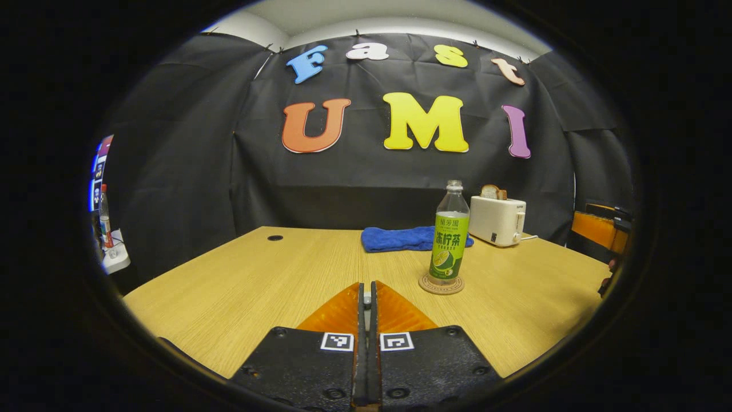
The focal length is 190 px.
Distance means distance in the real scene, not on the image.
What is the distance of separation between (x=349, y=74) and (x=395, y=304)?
1.00 m

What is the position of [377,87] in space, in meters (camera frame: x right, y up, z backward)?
(0.052, 0.613, -0.643)

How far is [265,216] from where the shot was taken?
744mm

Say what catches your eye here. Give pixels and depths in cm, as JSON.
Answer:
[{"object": "towel", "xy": [400, 238], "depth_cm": 51.0}, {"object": "coaster", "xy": [441, 289], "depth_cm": 26.8}]

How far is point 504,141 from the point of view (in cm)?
56.8

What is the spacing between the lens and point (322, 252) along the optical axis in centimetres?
45.9

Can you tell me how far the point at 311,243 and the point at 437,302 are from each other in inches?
15.77

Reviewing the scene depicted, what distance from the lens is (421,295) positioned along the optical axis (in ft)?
0.86

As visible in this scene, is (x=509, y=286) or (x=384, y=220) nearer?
(x=509, y=286)

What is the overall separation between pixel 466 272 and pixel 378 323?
324 millimetres

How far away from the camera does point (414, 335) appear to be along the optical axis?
0.217 ft

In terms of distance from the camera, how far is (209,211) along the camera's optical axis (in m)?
0.58

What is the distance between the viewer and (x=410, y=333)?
0.07 metres

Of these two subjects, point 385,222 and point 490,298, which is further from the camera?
point 385,222

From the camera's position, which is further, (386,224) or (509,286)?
(386,224)

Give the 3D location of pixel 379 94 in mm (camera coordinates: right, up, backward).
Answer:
(58, 563, -644)

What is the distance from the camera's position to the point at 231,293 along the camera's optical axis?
8.35 inches

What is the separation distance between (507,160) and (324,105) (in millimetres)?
854
